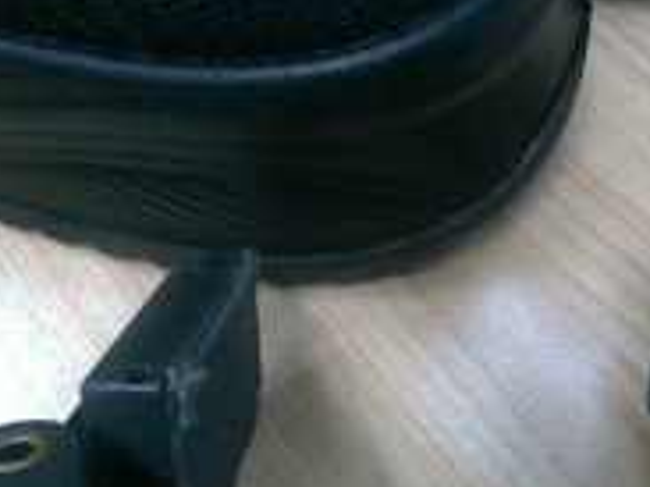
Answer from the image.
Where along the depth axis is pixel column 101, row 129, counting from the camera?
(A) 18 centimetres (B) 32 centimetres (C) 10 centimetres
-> (C)
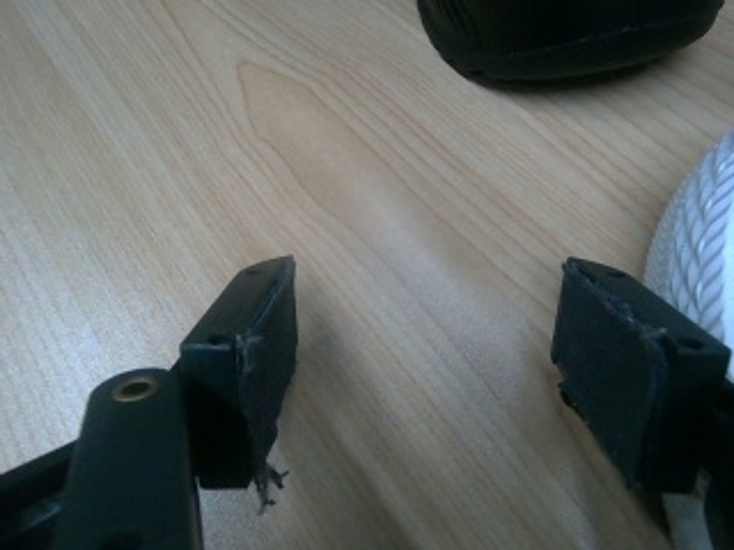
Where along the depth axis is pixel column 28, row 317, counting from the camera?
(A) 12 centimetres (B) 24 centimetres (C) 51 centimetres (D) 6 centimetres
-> (A)
